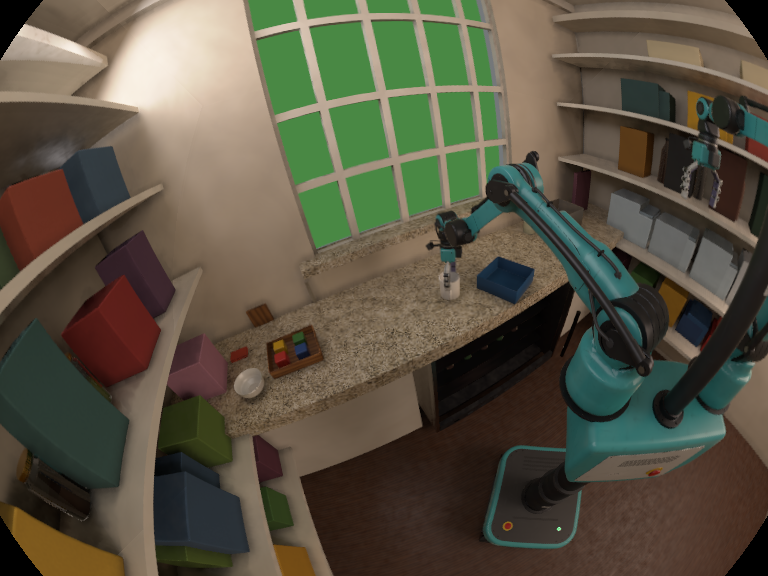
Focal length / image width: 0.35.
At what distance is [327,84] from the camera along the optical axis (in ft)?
2.98

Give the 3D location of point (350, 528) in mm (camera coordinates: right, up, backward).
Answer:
(-190, -1361, -1085)

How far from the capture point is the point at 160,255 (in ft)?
2.90

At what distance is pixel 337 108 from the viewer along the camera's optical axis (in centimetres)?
98.2

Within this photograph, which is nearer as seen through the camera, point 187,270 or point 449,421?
point 187,270

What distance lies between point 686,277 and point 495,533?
1.78 metres

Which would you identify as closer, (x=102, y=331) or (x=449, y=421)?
(x=102, y=331)

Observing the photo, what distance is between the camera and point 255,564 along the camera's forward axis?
1.345 feet

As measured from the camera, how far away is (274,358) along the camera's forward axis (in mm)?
1031

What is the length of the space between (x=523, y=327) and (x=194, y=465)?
187.8cm

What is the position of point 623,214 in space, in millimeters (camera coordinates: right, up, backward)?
(1600, 491, -1245)

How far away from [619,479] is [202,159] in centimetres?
165.1

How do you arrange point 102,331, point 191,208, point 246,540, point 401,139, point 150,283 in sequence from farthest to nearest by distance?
point 401,139, point 191,208, point 150,283, point 246,540, point 102,331

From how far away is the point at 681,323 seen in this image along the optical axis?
3.207 feet

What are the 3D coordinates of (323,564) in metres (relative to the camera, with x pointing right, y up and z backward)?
(-0.240, -1.099, -0.642)

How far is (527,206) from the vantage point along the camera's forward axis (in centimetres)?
38.3

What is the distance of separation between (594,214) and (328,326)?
2.01 m

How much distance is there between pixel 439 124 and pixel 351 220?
0.65 m

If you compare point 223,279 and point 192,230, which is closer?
point 192,230

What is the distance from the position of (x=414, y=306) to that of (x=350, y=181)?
2.116 feet

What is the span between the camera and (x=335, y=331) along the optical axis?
43.67 inches

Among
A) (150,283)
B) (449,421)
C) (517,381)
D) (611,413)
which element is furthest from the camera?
(517,381)

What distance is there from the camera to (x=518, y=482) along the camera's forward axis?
960 millimetres
